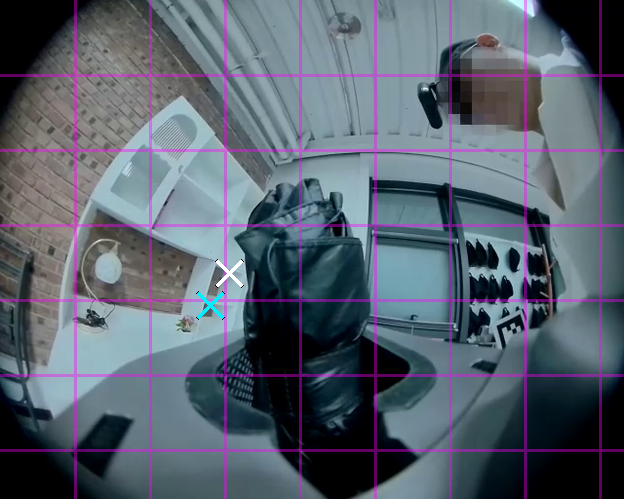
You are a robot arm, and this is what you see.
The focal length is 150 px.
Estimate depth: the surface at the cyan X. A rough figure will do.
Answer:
approx. 41 in
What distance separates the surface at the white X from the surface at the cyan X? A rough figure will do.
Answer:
approx. 13 in
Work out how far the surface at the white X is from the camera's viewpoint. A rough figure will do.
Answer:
approx. 44 in
